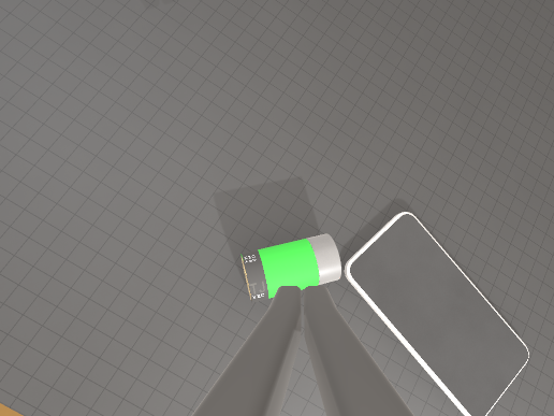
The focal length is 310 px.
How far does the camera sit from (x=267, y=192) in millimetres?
237

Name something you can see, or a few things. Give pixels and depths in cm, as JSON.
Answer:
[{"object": "phone", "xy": [438, 314], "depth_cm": 22.6}, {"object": "battery", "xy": [291, 266], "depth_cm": 19.5}]

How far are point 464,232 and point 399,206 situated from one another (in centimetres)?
6.0

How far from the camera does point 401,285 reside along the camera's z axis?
0.227 metres

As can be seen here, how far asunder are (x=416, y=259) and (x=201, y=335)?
0.543ft

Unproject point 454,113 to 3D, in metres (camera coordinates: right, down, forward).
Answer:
(0.157, -0.082, 0.273)

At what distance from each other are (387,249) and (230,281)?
11.8cm

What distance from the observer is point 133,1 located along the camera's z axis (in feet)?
0.838

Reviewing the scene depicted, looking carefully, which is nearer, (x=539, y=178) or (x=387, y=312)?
(x=387, y=312)

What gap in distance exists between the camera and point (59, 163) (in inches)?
8.79

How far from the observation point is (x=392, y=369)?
221 mm

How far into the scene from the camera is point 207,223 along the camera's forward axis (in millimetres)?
227

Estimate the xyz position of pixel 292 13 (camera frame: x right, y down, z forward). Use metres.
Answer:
(0.014, -0.161, 0.272)

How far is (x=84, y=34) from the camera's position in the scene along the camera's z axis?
0.803 feet

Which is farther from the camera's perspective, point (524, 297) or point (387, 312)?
point (524, 297)

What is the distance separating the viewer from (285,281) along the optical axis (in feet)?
0.638

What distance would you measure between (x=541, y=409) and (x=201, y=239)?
29.6 centimetres
